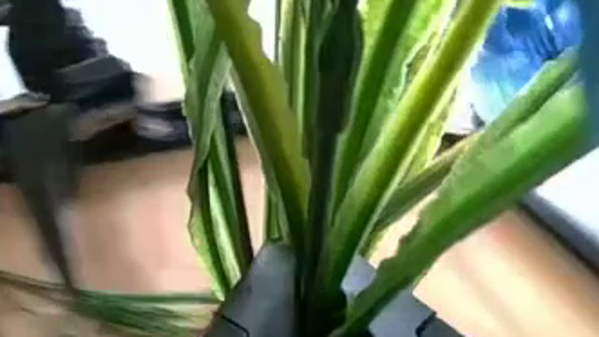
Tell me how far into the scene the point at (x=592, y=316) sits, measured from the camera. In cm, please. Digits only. 44.2
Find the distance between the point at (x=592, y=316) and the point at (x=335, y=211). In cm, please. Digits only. 41.6
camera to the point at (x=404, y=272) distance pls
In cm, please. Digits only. 8.3
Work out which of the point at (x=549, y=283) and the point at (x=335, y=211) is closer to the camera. point at (x=335, y=211)
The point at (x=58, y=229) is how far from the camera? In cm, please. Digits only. 22.9
